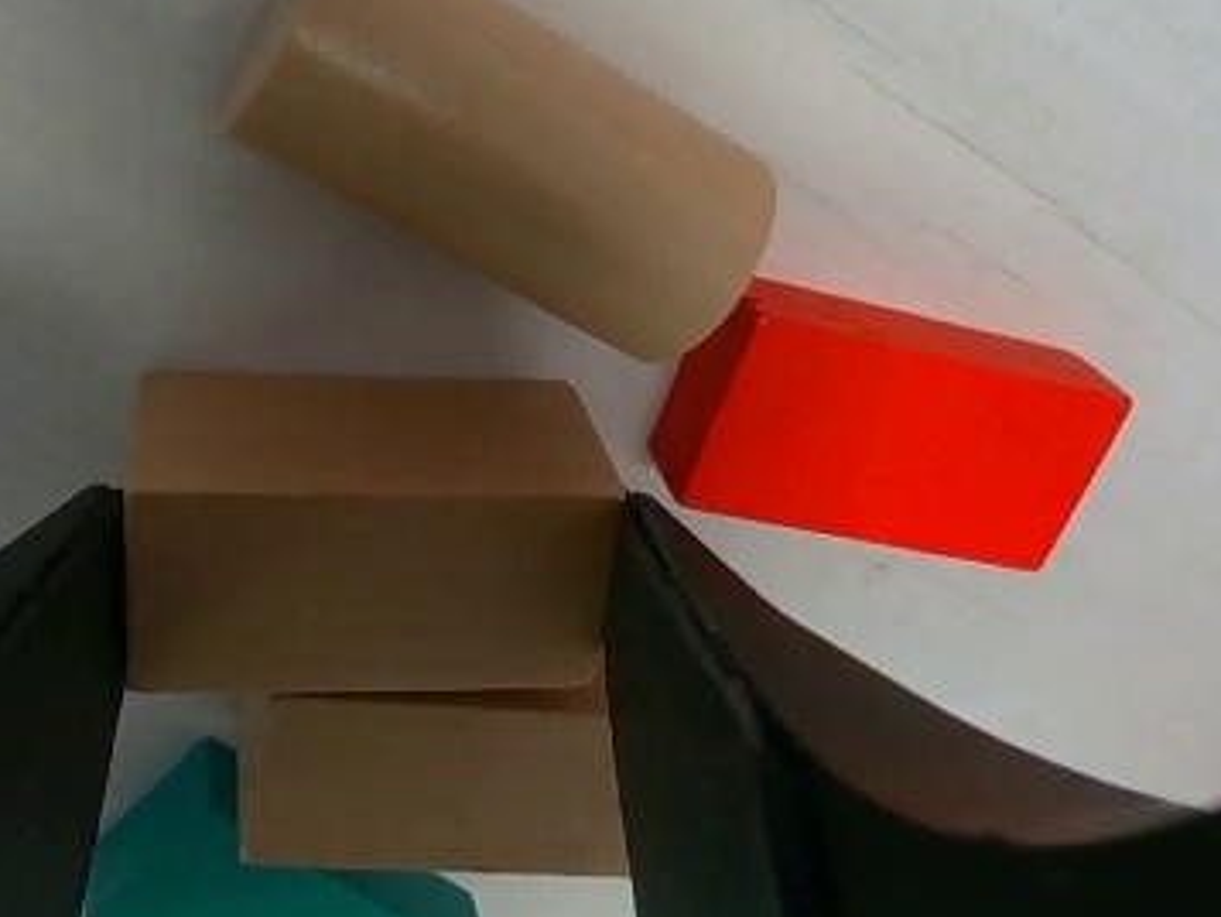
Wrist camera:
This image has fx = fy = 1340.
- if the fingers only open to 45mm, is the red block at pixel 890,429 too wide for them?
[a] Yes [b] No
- [b]
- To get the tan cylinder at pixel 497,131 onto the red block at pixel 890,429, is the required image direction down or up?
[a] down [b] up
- [a]
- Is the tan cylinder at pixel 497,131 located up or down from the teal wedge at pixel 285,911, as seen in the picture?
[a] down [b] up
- [b]
